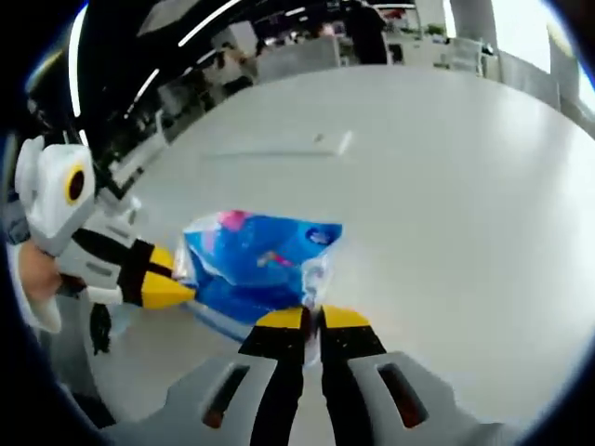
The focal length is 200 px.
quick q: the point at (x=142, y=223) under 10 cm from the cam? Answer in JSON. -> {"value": false}
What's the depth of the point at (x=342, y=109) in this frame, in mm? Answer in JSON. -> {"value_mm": 306}
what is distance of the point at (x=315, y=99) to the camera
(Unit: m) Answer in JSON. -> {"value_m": 0.376}
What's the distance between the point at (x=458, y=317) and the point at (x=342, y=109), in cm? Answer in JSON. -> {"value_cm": 33.8}
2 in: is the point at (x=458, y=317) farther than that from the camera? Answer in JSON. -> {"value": true}
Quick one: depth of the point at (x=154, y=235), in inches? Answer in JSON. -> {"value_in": 9.5}
